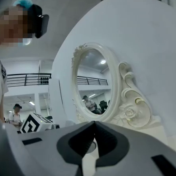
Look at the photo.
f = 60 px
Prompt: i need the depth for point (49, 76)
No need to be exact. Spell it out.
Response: Three hundred sixty-one centimetres

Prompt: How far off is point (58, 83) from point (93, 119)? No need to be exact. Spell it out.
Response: One hundred thirty-three centimetres

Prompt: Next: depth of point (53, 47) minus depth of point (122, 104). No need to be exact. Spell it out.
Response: Three hundred four centimetres

